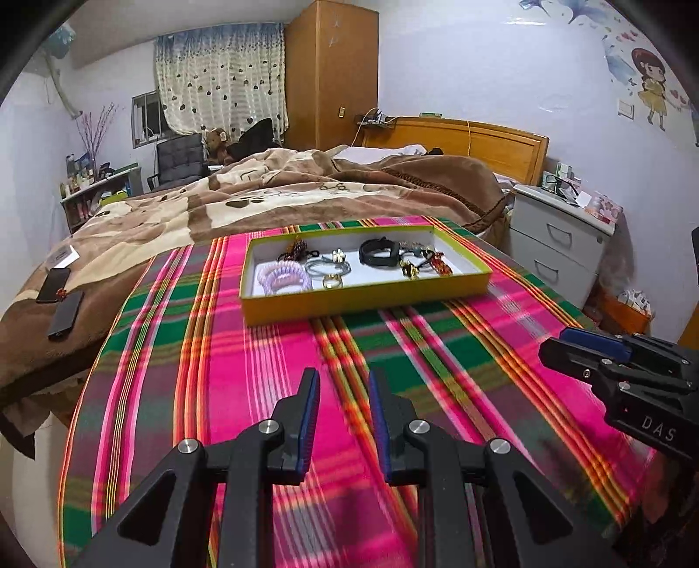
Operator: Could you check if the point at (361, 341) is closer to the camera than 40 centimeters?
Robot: Yes.
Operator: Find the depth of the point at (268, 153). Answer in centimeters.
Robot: 129.9 centimeters.
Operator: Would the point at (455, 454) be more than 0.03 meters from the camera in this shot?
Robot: Yes.
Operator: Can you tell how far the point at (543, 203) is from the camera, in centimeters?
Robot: 68.5 centimeters.
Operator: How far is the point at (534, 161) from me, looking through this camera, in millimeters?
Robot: 896 millimeters.
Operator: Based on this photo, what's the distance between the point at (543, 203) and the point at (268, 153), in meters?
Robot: 1.370 meters.
